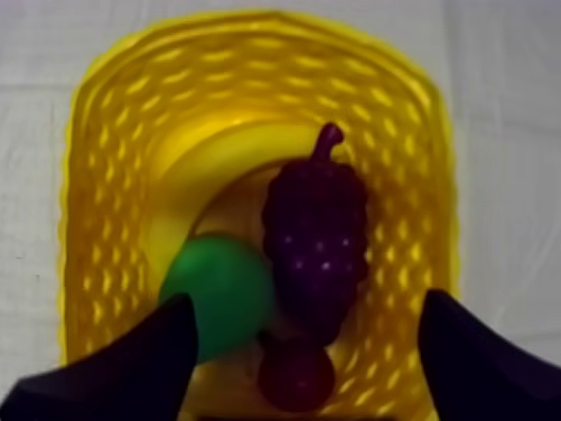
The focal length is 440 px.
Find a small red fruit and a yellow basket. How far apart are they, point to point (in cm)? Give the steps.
Small red fruit: at (296, 380), depth ≈ 23.5 cm
Yellow basket: at (106, 168), depth ≈ 19.7 cm
Difference in the image plane ≈ 14.9 cm
Depth difference = 23.5 − 19.7 = 3.8 cm
Straight-line distance = √(difference in the image plane² + depth difference²) = √(14.9² + 3.8²) = 15.4 cm
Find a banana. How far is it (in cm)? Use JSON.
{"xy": [233, 161], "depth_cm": 24.6}
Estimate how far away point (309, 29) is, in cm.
19.5
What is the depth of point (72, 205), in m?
0.158
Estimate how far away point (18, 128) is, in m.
0.247
